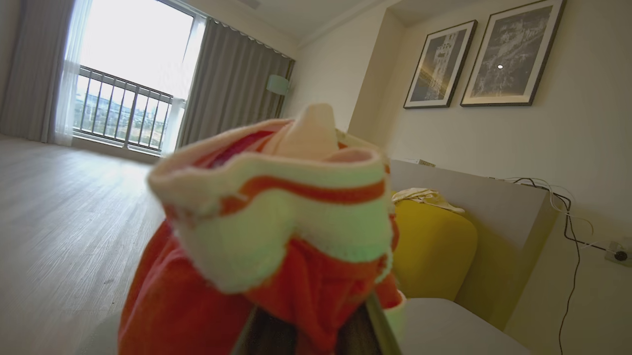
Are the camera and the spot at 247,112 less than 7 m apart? Yes
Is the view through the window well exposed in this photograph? No, the sky seen through the window is overexposed and appears almost entirely white.
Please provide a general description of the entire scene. The photograph shows a tilted view of an indoor room, with a bundle of orange and white fabric close to the camera. Behind it are a yellow rounded object, a pale panel and two framed pictures on the wall. On the left, grey curtains flank a bright window with a railing outside.
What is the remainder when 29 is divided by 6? The remainder is 5.
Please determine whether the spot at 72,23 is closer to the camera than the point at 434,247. No
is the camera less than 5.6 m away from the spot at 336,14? Yes
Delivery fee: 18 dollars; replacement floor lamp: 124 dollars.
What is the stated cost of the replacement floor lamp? 124 dollars
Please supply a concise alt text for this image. Orange and white fabric held up close to the camera in a bright room with a curtained window and framed wall art.
